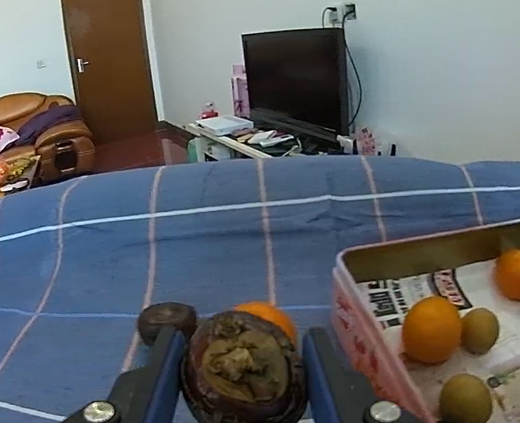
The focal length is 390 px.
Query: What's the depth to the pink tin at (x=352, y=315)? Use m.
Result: 0.19
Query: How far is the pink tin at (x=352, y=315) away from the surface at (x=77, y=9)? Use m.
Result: 4.38
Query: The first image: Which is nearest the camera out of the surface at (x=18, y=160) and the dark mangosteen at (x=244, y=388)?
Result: dark mangosteen at (x=244, y=388)
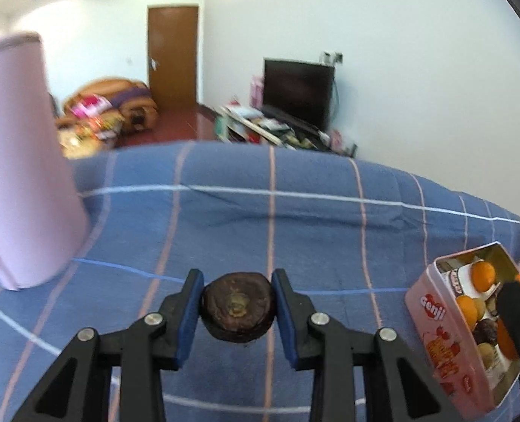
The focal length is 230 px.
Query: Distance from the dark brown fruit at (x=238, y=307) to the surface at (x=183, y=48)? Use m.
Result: 4.30
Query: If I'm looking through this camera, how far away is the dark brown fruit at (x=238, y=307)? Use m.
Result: 0.10
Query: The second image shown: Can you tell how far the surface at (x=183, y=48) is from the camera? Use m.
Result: 3.09
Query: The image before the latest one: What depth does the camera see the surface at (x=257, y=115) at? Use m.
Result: 2.08
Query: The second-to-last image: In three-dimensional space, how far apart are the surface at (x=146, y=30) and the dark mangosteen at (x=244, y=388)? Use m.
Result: 4.48
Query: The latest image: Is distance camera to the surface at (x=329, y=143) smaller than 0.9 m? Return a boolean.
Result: False
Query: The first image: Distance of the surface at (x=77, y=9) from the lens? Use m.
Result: 3.41
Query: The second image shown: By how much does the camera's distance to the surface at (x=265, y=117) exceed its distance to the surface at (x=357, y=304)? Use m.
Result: 1.66
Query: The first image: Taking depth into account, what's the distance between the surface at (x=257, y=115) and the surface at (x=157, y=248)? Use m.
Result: 1.87
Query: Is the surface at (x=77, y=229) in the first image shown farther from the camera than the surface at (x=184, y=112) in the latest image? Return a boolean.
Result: False
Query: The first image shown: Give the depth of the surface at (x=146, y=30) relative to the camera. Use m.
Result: 3.87
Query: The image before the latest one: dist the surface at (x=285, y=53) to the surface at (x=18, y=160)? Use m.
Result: 1.68
